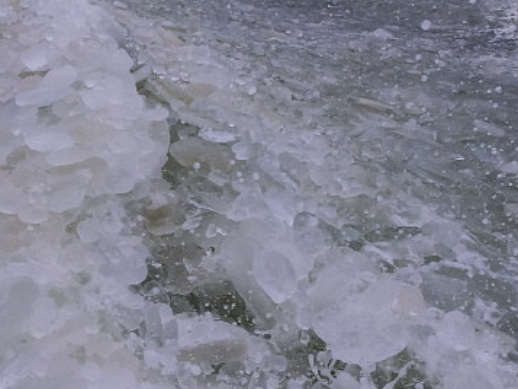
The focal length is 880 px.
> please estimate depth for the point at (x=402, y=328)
2.01 metres
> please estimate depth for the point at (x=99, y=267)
2.08 metres
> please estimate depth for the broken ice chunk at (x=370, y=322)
2.00 metres
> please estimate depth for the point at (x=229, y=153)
2.48 metres
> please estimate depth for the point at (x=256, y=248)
2.17 metres
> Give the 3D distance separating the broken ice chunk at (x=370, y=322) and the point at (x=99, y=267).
0.64 metres
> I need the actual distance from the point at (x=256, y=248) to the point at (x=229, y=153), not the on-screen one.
0.41 metres
